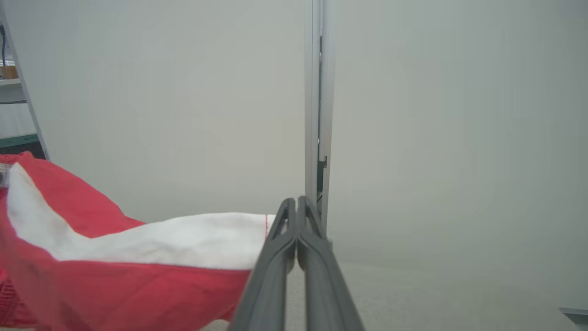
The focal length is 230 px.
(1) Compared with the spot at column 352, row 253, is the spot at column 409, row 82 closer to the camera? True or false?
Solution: true
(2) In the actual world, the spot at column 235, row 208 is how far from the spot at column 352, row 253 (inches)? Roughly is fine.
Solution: around 16 inches
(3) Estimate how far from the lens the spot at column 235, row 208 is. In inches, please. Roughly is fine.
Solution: around 30 inches
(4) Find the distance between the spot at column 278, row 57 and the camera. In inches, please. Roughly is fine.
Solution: around 22 inches
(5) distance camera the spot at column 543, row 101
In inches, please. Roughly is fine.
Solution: around 19 inches
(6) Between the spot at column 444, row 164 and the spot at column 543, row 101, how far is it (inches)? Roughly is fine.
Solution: around 10 inches
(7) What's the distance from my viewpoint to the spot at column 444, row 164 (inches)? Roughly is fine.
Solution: around 23 inches
